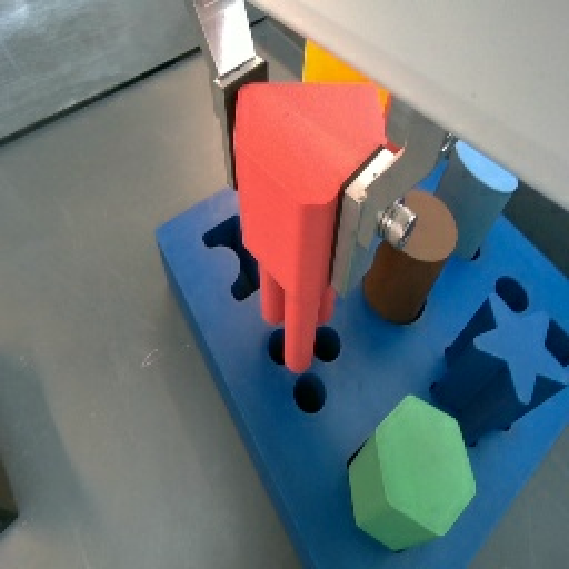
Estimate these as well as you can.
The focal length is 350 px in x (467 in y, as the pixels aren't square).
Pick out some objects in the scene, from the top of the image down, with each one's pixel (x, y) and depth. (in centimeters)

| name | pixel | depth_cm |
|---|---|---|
| yellow block | [321, 65] | 20.3 |
| light blue block | [474, 187] | 21.4 |
| brown cylinder block | [398, 283] | 19.7 |
| blue star block | [505, 363] | 15.8 |
| blue peg board | [301, 458] | 18.4 |
| green hexagonal block | [412, 478] | 13.3 |

